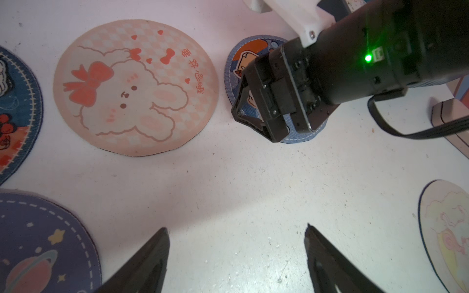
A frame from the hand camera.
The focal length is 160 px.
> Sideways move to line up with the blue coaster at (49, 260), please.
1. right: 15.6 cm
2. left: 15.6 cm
2
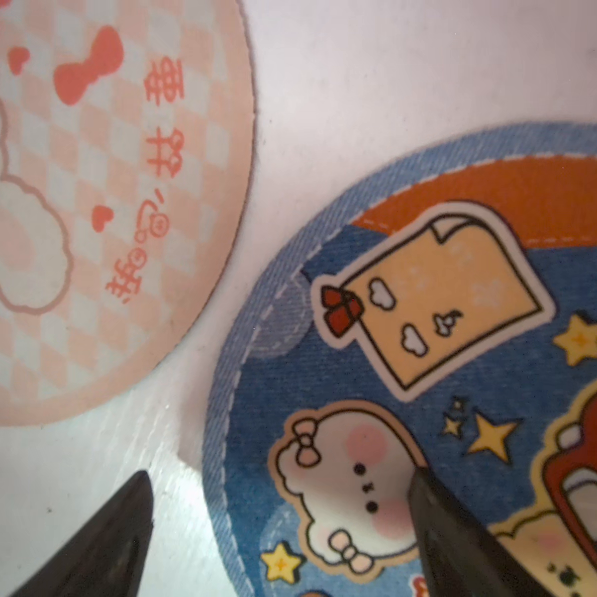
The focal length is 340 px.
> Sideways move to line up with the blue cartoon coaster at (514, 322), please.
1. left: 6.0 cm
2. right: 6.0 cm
2
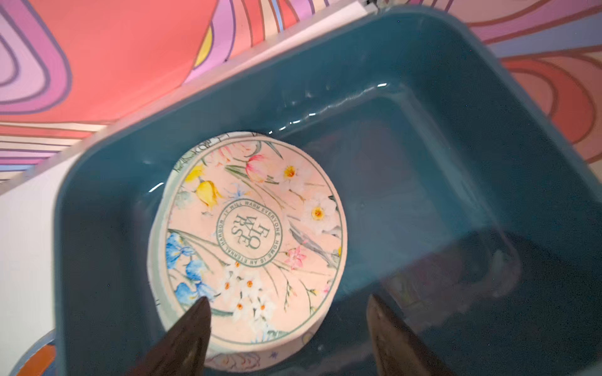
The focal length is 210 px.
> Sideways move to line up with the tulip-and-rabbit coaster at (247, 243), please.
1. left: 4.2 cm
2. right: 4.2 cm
1
